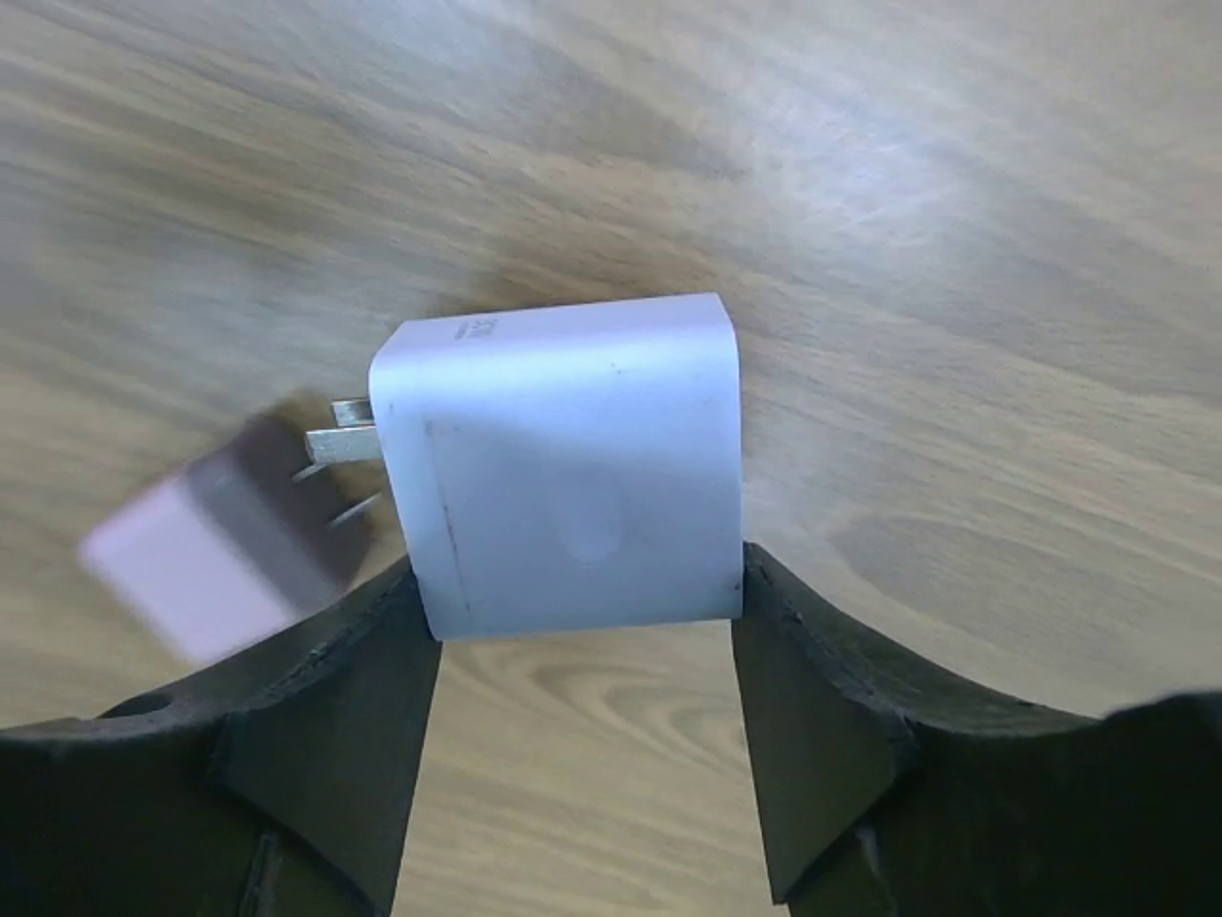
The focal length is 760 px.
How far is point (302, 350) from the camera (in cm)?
16.6
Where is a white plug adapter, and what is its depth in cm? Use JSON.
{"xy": [564, 469], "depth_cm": 11.8}
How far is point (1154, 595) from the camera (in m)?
0.197
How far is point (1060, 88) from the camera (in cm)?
14.6
